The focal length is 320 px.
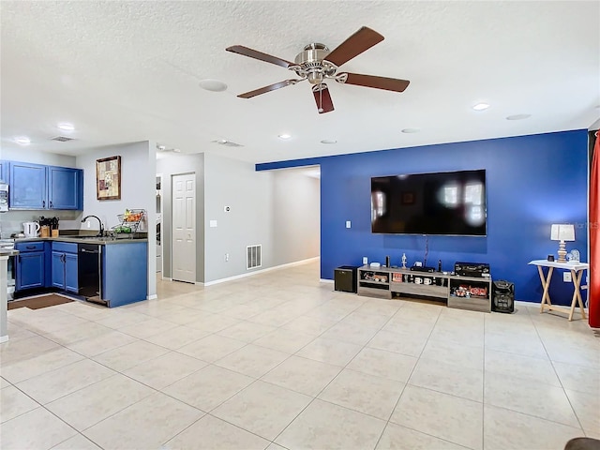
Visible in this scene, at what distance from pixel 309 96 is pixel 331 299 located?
3124 millimetres

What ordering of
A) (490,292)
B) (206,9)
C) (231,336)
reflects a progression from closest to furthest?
(206,9) < (231,336) < (490,292)

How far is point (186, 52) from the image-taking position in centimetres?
230

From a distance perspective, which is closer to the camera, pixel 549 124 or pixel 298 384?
pixel 298 384

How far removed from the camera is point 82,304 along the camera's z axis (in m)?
4.77

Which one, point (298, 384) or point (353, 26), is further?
point (298, 384)

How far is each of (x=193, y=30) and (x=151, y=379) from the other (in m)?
2.58

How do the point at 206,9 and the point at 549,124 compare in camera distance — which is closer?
the point at 206,9

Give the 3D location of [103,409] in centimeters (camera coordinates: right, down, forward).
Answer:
(-133, 125, 216)

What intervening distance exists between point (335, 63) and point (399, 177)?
3466 millimetres

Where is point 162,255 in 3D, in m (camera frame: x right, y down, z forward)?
(-2.90, 0.64, 6.74)

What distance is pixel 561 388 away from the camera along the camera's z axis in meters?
2.41

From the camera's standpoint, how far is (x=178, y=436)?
190 cm

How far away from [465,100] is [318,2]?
2.17 metres

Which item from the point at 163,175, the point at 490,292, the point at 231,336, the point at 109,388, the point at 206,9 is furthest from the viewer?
the point at 163,175

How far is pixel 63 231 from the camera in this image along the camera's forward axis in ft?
20.2

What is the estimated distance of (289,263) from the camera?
8234 mm

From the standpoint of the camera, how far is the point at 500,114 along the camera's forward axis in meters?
3.69

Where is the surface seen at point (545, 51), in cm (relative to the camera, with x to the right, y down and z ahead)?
(175, -124, 228)

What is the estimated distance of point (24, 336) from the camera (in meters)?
3.45

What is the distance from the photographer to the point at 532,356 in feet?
9.78

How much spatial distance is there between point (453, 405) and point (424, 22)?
252 cm

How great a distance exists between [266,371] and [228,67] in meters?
2.50
